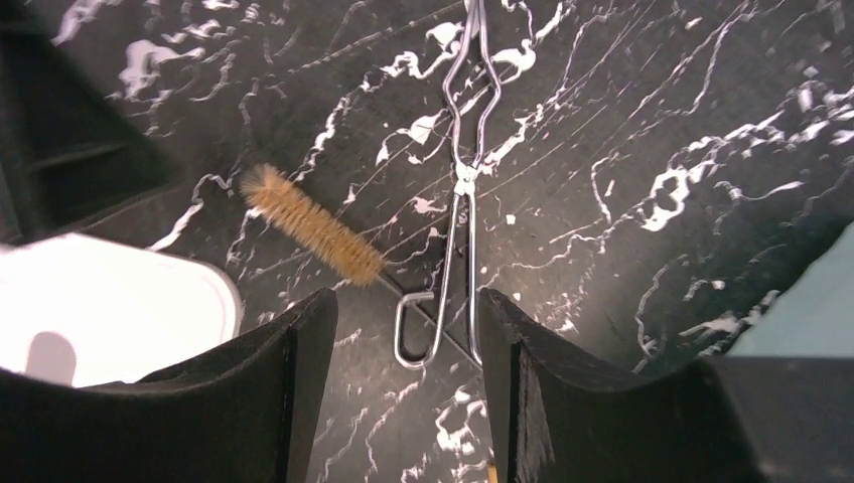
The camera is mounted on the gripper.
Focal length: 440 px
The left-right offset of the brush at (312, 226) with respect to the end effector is 0.060 m left.
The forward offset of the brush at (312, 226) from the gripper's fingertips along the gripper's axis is 0.095 m.
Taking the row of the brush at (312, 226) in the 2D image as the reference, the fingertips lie below it.
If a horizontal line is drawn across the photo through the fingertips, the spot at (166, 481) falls below it.
